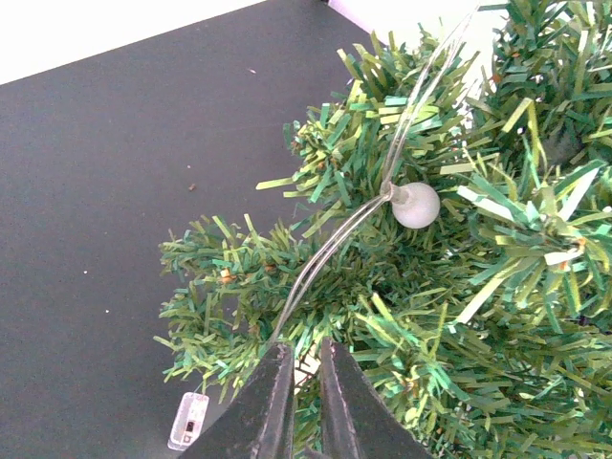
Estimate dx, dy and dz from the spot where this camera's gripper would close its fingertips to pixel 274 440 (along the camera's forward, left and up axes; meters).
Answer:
(-0.036, 0.006, 0.000)

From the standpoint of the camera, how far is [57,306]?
33.9 centimetres

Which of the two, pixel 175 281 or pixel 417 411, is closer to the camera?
pixel 417 411

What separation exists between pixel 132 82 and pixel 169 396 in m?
0.415

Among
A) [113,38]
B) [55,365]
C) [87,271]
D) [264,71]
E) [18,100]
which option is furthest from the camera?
[264,71]

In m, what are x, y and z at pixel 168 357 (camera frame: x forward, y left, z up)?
(0.341, 0.127, -0.114)

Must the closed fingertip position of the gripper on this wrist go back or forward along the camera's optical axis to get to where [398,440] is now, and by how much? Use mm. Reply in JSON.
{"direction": "back", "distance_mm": 43}

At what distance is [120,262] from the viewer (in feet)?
1.234

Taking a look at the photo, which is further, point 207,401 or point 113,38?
point 113,38

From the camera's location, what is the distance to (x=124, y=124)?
47.0 centimetres

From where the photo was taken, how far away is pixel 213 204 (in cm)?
44.3

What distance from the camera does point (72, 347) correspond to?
32.5cm

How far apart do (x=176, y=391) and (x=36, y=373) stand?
114 mm

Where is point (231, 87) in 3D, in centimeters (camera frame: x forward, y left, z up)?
(56.2, 11.4, 21.8)

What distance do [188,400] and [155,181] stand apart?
0.247 meters

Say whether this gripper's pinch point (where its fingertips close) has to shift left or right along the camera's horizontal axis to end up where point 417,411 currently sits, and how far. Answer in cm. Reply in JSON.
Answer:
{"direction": "right", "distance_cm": 4.1}

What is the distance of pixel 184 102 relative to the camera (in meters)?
0.518

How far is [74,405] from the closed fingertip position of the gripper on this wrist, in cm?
30.2

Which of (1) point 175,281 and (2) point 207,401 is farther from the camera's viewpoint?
(1) point 175,281

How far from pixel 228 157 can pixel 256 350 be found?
36.5 centimetres

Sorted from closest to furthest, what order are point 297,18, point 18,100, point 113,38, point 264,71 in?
1. point 18,100
2. point 113,38
3. point 264,71
4. point 297,18

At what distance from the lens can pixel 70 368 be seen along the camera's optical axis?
0.316m

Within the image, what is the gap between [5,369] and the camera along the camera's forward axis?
304mm

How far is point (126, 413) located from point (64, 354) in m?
0.076

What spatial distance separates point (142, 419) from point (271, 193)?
10.94 inches

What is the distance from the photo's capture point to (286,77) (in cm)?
60.9

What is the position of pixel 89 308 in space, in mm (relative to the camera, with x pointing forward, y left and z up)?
(345, 203, -71)
